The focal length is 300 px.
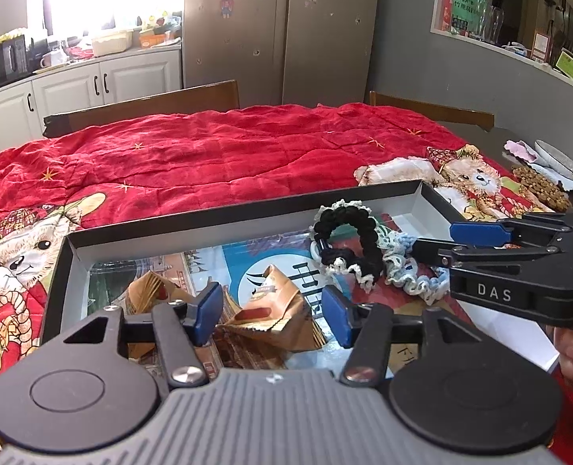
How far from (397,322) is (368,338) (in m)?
0.021

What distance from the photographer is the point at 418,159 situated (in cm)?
38.8

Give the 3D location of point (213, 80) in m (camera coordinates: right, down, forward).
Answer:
(-0.313, -0.652, 1.132)

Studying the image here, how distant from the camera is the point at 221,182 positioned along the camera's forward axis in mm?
307

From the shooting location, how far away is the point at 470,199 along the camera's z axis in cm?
32.9

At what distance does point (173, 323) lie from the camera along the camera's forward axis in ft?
0.285

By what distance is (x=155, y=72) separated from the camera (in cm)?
129.5

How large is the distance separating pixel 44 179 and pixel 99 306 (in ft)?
0.790

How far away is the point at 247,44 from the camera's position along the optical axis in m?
1.077

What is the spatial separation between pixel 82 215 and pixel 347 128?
1.318ft

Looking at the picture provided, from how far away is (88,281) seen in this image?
0.181m

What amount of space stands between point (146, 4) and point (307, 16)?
1112 mm

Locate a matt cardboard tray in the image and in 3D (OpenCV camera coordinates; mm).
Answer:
(239,210), at (-35, -17, 219)

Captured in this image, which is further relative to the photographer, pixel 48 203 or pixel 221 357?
pixel 48 203

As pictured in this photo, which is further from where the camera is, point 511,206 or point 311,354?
point 511,206

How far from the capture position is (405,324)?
0.093 m

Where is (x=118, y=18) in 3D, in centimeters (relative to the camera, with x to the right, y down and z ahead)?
(-104.6, -133.6, 127.0)
